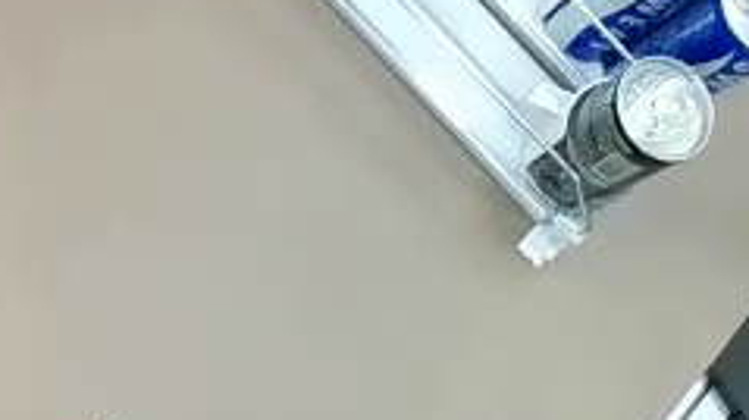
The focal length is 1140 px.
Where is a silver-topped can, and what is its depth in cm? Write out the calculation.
Pixel: (640, 123)
Endpoints: (597, 83), (639, 177)
Size in pixels = sqrt((639 - 597)**2 + (177 - 83)**2) = 103 px
Physical size ~ 5.0 cm
Distance = focal length * physical size / size in pixels = 1140 * 5.0 / 103 = 55.3 cm
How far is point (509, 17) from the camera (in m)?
0.652
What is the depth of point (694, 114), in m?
0.528
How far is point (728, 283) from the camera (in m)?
0.651
